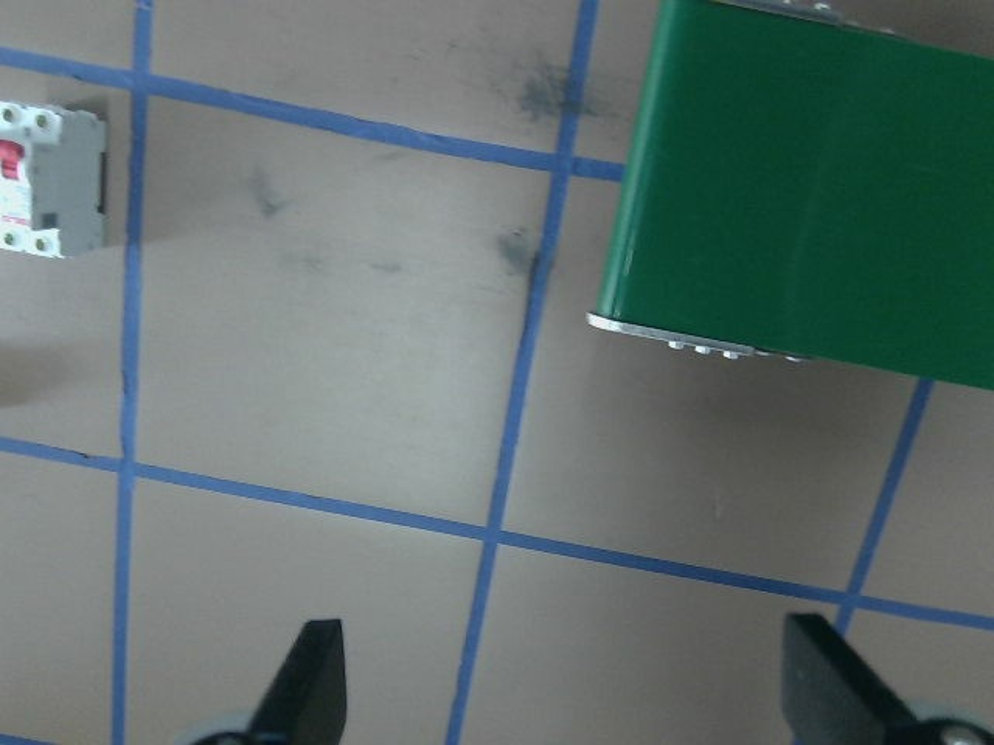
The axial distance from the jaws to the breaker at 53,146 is 8.9 inches.
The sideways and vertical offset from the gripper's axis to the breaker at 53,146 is 9.6 inches left and 6.0 inches up.
